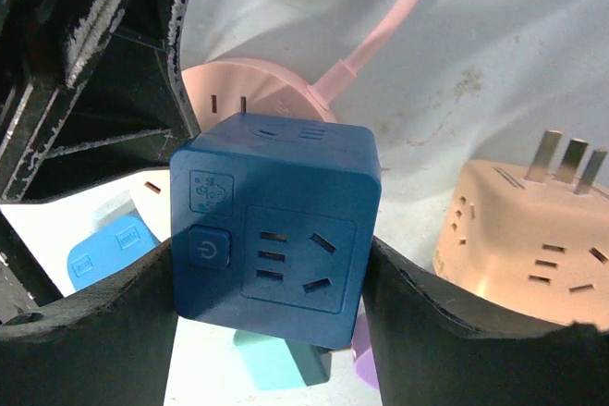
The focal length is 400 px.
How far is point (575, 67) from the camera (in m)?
0.164
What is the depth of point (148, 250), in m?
0.207
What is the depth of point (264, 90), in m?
0.162
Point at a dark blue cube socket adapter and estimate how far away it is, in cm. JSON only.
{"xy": [275, 176], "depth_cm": 10.8}
